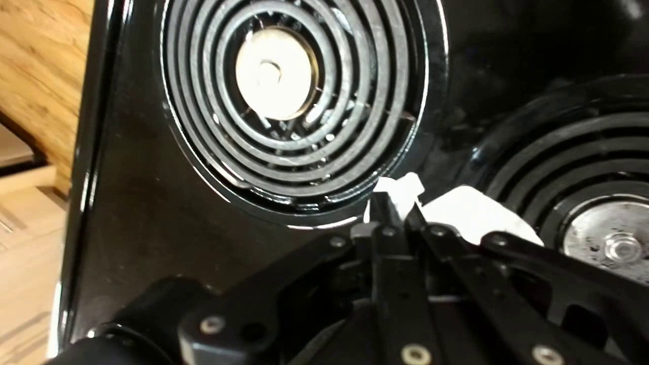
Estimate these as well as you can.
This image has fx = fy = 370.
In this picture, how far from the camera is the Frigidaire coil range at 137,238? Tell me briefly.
Close to 39.9 cm.

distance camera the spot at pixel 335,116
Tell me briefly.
Looks like 25.5 cm.

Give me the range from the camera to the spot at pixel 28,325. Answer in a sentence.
The camera is 164.2 cm from the spot at pixel 28,325.

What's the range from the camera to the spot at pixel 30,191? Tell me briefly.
194.2 cm or so.

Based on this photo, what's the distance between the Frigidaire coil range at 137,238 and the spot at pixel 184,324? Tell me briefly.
Straight line: 35.8 cm.

